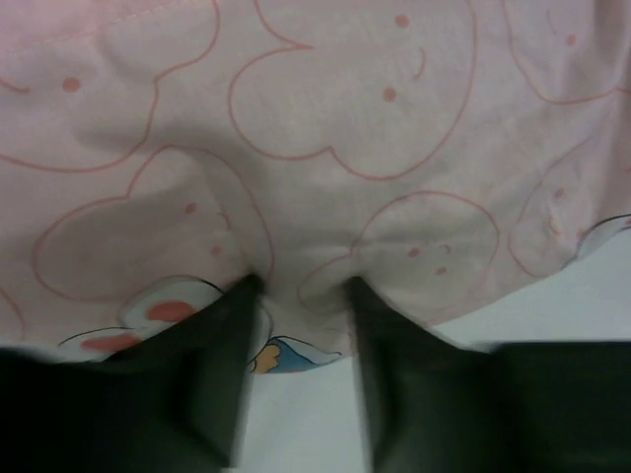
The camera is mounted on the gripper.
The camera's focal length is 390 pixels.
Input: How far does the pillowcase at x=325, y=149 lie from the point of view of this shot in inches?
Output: 5.1
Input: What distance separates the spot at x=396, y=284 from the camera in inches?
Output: 6.2
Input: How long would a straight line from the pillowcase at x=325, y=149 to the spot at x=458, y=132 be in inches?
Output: 2.2
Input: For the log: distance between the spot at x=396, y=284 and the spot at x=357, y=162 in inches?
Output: 2.2
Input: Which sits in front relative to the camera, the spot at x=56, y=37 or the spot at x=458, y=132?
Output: spot at x=56, y=37
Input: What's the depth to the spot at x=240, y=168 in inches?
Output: 5.0
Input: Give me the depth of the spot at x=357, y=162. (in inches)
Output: 5.2
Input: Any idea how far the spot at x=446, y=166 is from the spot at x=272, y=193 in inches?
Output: 2.7
